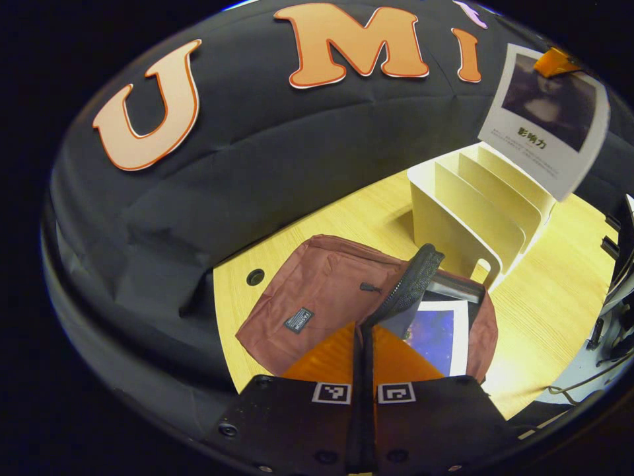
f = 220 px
Prompt: Is a black cloth wall visible?
Response: Yes

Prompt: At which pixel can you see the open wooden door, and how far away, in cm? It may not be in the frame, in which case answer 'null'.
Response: null

Prompt: Order the surface at <267, 254> and the surface at <441, 215> by distance to the camera: which is closest?
Response: surface at <441, 215>

Prompt: Could you tell me how far apart the surface at <450, 187> and the surface at <279, 224> really are? I need it in cm.
Response: 44

